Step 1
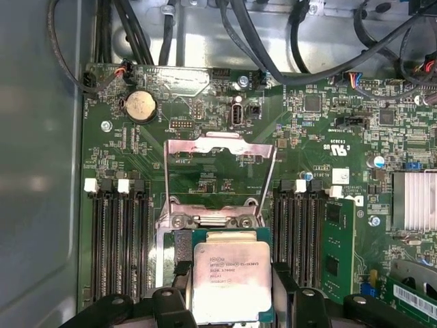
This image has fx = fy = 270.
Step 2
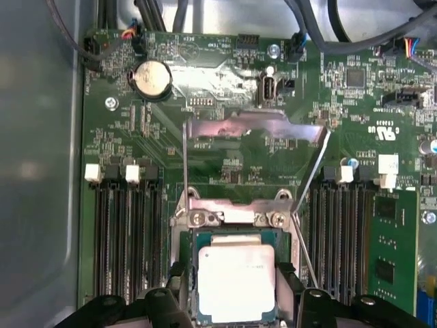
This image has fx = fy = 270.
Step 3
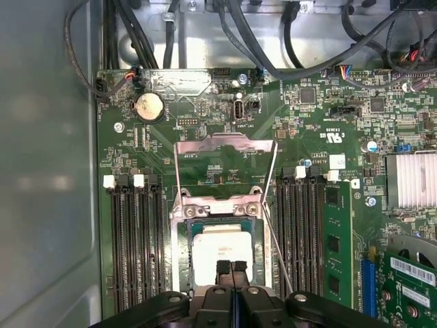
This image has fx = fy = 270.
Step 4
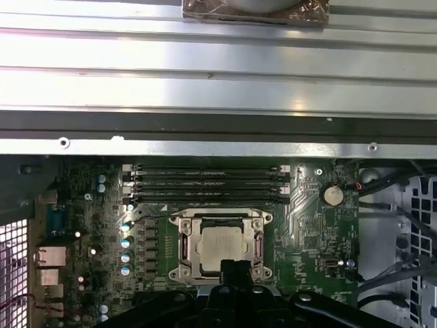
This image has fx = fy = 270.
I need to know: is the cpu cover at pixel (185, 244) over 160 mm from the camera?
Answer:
yes
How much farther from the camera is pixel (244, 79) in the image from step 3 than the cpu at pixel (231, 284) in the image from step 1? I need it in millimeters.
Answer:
59 mm
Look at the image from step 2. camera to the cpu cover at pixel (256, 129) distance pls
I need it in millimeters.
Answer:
about 162 mm
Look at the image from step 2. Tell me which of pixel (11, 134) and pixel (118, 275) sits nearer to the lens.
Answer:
pixel (11, 134)
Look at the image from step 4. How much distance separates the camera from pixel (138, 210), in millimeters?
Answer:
about 264 mm
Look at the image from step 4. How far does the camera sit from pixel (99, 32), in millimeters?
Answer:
about 285 mm
